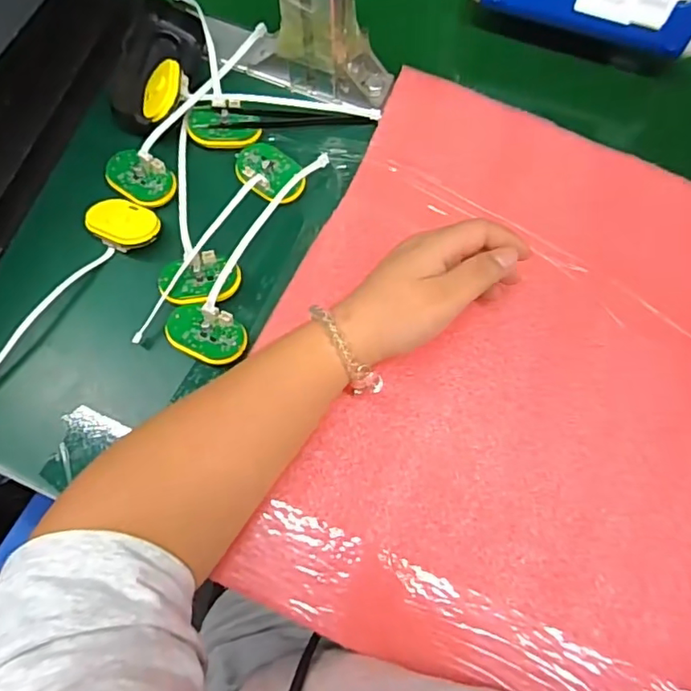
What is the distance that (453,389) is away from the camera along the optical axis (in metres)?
0.363

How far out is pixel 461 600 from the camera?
323mm

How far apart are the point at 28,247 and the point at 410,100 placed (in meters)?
0.309

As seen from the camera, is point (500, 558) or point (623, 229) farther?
point (623, 229)

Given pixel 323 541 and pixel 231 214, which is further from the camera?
pixel 231 214

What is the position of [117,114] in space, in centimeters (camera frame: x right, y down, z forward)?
(-18.0, -18.2, 44.0)

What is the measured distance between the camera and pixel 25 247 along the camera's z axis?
41.0 cm

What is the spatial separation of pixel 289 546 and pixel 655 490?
0.227 meters

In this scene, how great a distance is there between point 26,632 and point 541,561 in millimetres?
268

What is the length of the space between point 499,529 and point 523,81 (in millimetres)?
443

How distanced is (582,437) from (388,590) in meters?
0.155

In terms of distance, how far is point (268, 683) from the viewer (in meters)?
0.297

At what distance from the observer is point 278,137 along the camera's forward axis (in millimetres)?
432

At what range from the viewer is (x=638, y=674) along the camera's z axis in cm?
31.1

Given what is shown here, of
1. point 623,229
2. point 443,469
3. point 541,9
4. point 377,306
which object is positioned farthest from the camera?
point 541,9

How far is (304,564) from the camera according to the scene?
331mm

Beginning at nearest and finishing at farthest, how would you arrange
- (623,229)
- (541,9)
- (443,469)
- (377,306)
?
(377,306), (443,469), (623,229), (541,9)

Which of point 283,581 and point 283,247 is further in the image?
point 283,247

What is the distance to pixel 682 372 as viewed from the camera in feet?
1.213

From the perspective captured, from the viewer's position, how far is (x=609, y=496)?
0.342 m

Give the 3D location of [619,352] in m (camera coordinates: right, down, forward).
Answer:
(0.183, 0.005, 0.371)

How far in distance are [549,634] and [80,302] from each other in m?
0.371

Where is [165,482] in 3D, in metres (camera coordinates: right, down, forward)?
(-0.095, 0.072, 0.292)
